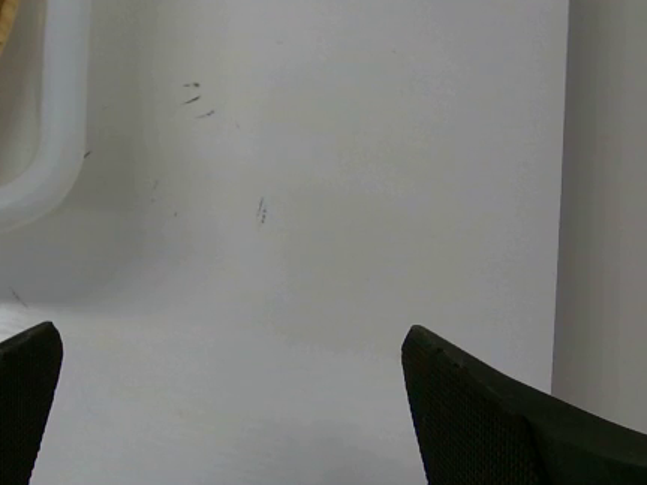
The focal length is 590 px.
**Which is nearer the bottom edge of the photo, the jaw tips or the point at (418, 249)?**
The jaw tips are nearer the bottom of the photo than the point at (418, 249).

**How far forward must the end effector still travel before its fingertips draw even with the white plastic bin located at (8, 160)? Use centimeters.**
The forward offset of the white plastic bin located at (8, 160) from the gripper's fingertips along the approach axis is 19.2 centimeters.

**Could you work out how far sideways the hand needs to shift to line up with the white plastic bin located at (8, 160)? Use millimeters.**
The horizontal offset in the image from the tool tip to the white plastic bin located at (8, 160) is 143 millimeters left.

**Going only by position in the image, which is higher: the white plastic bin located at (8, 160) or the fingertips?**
In the image, the white plastic bin located at (8, 160) appears higher than the fingertips.

